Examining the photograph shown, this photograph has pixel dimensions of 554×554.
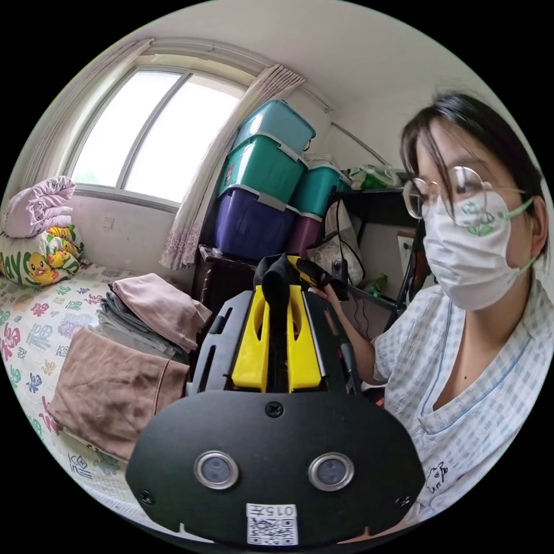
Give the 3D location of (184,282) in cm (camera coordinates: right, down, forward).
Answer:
(-89.9, -0.1, 140.7)

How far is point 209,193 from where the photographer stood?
1153 millimetres

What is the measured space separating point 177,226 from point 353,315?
168.4 centimetres

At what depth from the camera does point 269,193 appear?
95.2 centimetres

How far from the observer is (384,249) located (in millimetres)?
1153

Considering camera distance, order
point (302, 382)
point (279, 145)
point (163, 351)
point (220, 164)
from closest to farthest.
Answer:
1. point (302, 382)
2. point (163, 351)
3. point (279, 145)
4. point (220, 164)

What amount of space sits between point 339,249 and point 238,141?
3.839ft

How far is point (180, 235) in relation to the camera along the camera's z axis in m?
1.184

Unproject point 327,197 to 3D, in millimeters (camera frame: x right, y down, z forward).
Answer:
(368, -630, 1077)

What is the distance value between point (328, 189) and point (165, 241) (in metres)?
1.475

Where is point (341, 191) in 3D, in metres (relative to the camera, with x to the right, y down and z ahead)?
(0.451, -0.643, 0.988)

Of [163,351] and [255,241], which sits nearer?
[163,351]

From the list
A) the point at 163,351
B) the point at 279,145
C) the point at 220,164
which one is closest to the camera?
the point at 163,351

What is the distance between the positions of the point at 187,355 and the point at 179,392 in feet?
0.965

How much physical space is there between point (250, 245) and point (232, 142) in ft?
3.284

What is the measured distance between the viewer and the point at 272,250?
1.102 metres

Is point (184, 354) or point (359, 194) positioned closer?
point (184, 354)

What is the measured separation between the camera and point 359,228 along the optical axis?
1372 mm

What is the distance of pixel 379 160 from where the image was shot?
1.345m

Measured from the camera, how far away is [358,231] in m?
1.377

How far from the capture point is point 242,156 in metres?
0.893
